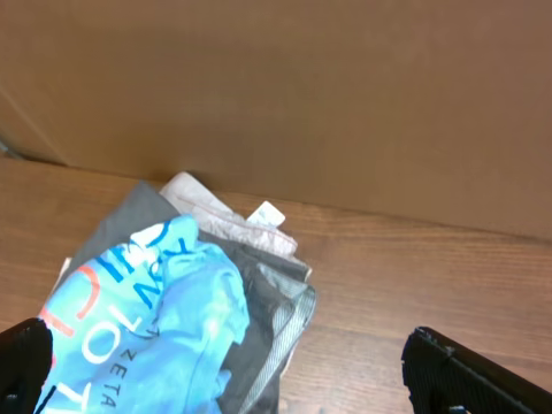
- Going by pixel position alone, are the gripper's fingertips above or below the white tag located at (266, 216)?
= below
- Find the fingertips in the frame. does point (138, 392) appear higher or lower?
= lower
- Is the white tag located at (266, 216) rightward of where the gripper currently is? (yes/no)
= yes
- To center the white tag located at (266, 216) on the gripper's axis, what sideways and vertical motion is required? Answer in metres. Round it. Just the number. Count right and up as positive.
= 0.05, -0.17
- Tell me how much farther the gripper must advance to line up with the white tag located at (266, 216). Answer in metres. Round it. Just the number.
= 0.39
